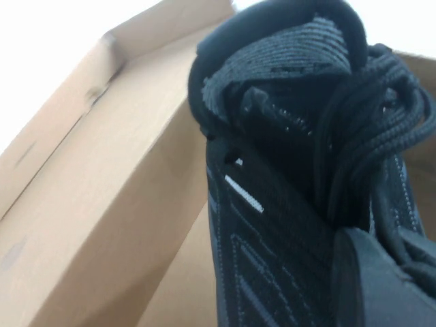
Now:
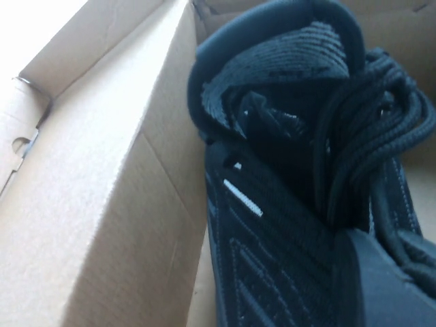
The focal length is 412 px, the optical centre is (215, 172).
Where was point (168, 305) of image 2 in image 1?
[154, 258]
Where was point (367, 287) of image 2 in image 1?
on the gripper
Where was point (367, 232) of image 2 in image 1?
on the gripper
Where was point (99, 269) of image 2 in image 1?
[103, 232]
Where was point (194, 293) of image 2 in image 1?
[180, 252]
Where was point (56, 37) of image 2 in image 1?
[137, 17]
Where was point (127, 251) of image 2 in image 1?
[127, 222]
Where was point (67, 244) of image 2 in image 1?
[89, 208]
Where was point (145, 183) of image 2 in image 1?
[154, 177]
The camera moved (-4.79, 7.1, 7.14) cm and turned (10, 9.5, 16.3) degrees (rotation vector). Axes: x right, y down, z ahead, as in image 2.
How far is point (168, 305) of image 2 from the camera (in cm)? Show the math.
Match in image 1: (154, 258)
Lens distortion: small
With the camera's turn undone = (154, 258) rotated by (-10, -9.5, -16.3) degrees = (117, 366)
Disparity in y = 366 − 305 = 61 px
Pixels from centre = 366 − 172 = 194 px
Depth = (focal length × move down − pixels from centre × move ahead) / disparity = (412 × 7.1 − 194 × 7.14) / 61 = (2925.2 − 1385.16) / 61 = 1540.04 / 61 = 25.2 cm
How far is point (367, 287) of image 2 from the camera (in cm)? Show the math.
Match in image 1: it moves with the camera, so can't triangulate
Estimated depth ≈ 7.7 cm
